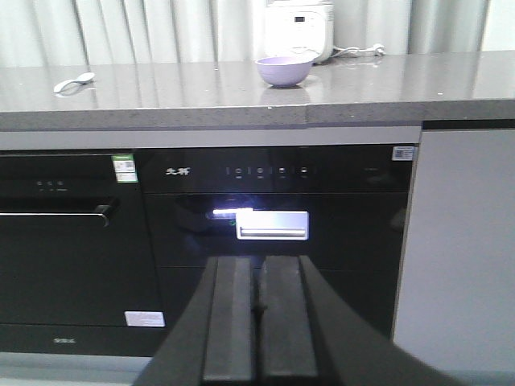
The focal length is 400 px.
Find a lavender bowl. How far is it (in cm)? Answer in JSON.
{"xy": [282, 71], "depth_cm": 89.1}
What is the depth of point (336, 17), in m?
1.301
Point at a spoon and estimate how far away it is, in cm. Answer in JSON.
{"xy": [84, 78], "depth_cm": 109.6}
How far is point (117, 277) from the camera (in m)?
1.016
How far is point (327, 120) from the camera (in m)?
0.791
